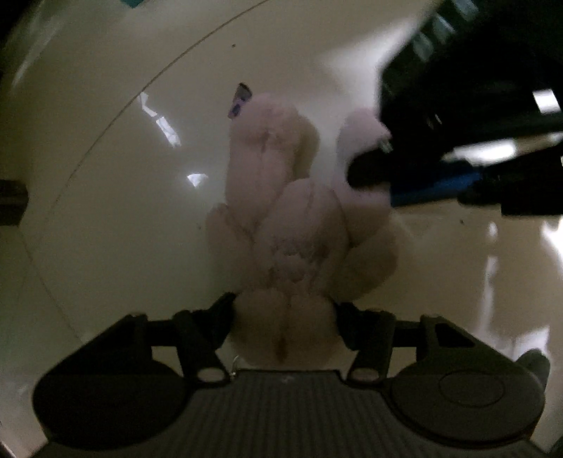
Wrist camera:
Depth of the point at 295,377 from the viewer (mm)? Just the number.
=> 60
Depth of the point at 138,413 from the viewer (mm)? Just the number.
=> 42
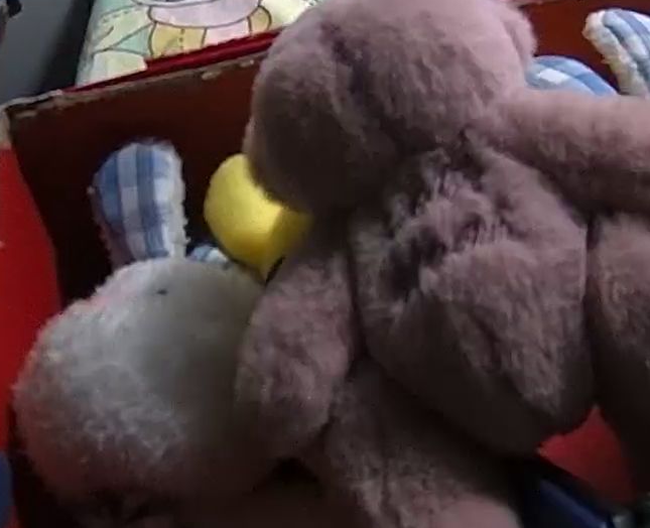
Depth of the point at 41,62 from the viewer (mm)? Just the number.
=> 675
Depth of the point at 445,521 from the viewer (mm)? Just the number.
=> 115
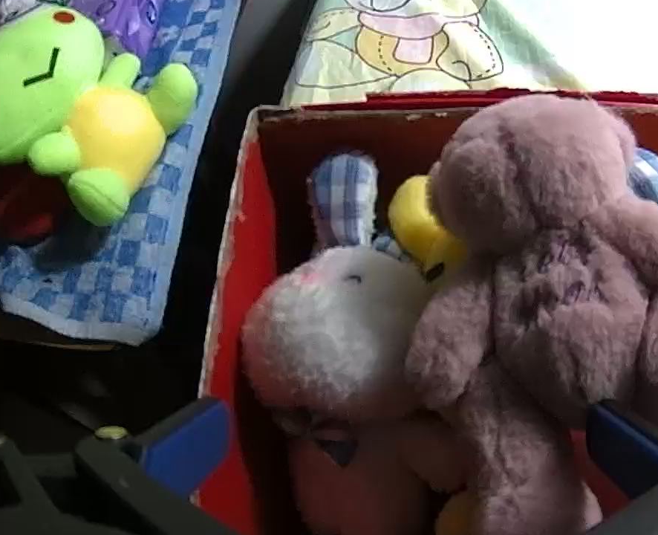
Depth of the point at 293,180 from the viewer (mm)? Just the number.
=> 246
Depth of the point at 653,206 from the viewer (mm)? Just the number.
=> 135
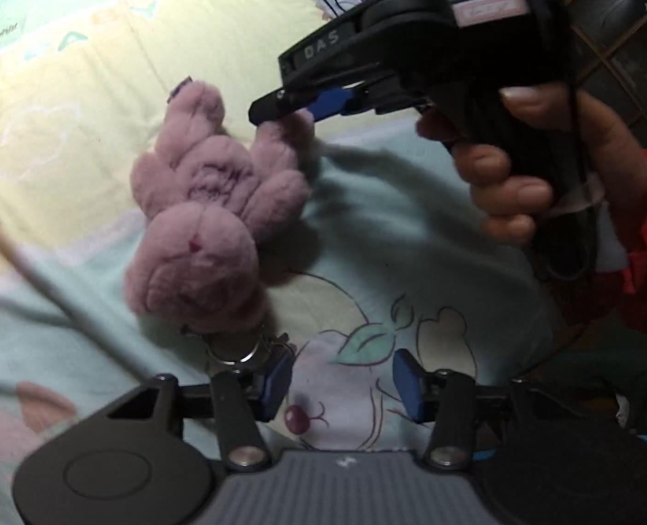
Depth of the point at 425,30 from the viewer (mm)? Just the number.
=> 88
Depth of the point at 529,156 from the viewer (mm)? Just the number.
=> 125
